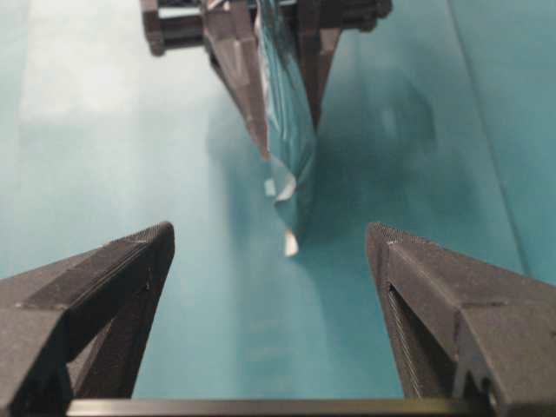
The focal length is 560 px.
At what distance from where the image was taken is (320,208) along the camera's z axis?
37.4 centimetres

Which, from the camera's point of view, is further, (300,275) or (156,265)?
(300,275)

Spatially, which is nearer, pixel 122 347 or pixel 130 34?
pixel 122 347

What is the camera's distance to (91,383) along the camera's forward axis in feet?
0.389

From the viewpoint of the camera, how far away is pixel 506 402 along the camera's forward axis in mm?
77

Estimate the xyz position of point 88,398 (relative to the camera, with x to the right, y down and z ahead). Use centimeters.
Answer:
(-3.8, 3.7, 11.6)

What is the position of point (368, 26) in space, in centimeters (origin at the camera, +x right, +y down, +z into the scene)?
(5.9, -12.0, 35.6)

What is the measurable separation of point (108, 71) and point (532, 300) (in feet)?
1.293

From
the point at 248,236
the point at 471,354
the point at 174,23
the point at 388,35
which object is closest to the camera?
the point at 471,354

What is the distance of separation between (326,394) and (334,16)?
8.67 inches

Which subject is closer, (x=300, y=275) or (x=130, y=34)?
(x=300, y=275)

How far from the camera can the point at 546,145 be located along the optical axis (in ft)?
1.238

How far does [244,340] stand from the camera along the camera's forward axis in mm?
347

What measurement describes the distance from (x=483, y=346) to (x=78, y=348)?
67 mm

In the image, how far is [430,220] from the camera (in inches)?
14.35

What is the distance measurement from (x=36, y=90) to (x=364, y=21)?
24.9 cm

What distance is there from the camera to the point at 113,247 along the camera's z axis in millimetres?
128

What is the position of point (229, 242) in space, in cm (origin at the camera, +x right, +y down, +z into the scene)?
(-2.9, 1.7, 37.0)

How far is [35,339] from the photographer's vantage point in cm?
8.4

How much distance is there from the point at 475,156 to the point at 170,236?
0.922ft

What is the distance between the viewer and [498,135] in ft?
1.256

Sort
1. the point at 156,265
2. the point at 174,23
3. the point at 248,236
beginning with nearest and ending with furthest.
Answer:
the point at 156,265 → the point at 174,23 → the point at 248,236

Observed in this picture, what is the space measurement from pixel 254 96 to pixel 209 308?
0.439ft
